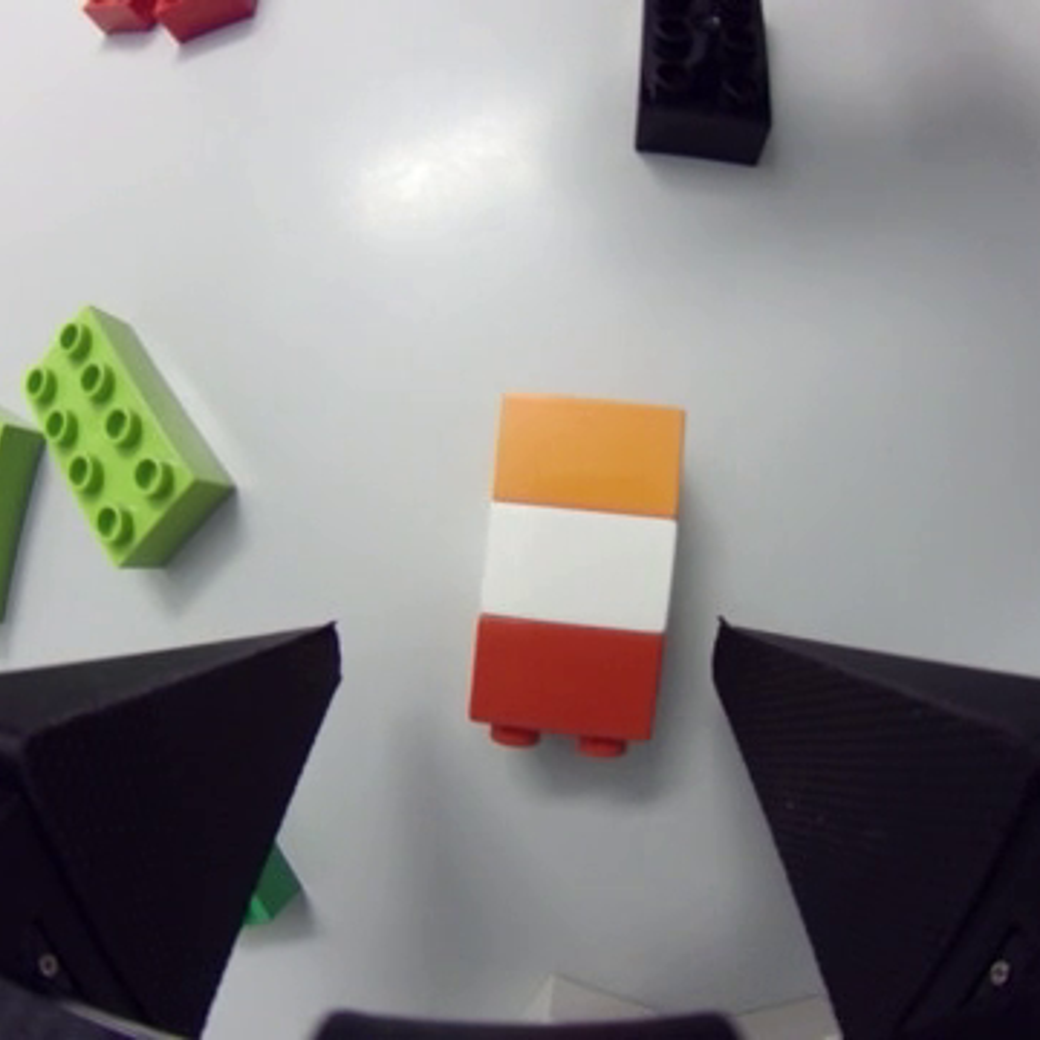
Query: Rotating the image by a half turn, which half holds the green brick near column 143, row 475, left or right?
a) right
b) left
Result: a) right
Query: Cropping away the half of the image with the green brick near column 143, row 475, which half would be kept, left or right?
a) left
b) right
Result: b) right
